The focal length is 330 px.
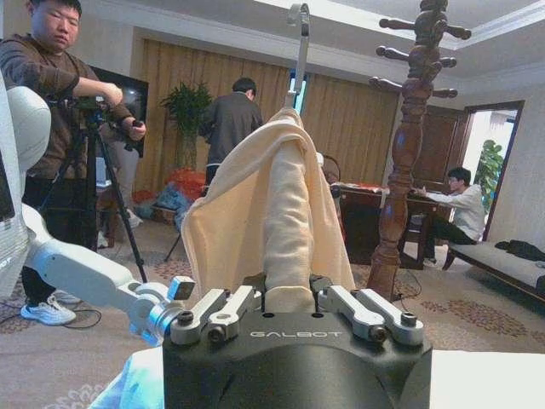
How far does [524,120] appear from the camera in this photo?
12.900 ft

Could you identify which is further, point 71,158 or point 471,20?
point 471,20

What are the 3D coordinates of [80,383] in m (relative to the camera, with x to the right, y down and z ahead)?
(-0.815, 0.770, 1.433)

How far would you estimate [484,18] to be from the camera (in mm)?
3159

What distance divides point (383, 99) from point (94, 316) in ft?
16.435

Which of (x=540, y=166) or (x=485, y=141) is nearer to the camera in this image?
(x=540, y=166)

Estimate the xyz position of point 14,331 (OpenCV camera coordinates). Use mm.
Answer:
(-1300, 645, 1690)

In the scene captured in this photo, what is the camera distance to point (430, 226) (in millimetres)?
3831

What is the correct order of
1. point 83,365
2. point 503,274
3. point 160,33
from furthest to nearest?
point 160,33 → point 503,274 → point 83,365

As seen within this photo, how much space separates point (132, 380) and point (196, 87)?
462.5 centimetres

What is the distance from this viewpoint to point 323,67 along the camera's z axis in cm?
454.2

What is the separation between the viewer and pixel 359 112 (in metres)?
5.294

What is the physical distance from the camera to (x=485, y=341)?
2361 mm

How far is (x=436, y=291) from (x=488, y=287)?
0.798 metres

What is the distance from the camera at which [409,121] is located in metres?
0.996

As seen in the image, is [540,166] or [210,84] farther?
[210,84]

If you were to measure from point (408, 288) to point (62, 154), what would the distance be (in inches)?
117.42

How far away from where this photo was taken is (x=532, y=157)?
12.387ft

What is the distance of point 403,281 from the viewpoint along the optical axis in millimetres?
3303

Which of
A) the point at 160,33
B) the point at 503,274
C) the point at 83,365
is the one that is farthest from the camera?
the point at 160,33

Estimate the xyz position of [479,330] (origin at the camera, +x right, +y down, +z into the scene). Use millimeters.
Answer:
(1612, 947, 2512)

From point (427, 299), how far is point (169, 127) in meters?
3.922

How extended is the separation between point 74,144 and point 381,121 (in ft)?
15.765
